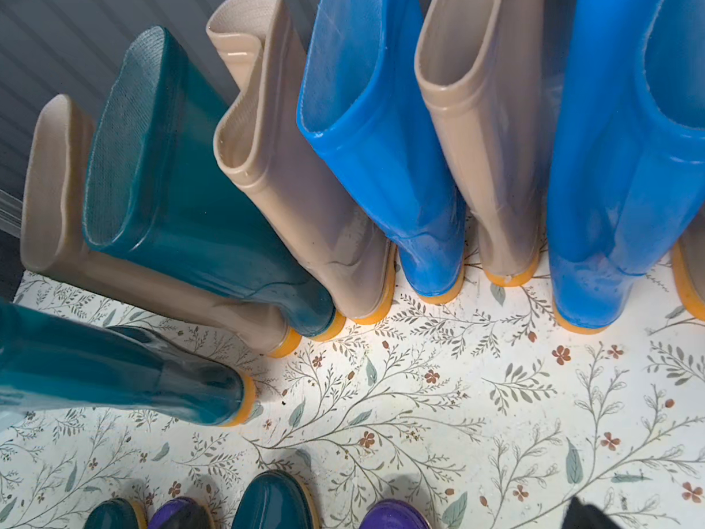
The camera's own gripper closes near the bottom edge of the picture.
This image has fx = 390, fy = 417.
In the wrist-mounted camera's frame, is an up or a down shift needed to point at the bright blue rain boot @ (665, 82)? up
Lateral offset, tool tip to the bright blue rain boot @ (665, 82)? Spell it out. right: one hundred two millimetres
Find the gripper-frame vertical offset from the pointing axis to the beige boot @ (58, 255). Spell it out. up: eight millimetres
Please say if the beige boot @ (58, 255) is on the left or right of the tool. left
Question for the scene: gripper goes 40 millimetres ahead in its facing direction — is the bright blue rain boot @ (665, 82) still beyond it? yes
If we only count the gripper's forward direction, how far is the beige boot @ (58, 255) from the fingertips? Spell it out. one hundred fifty-seven millimetres
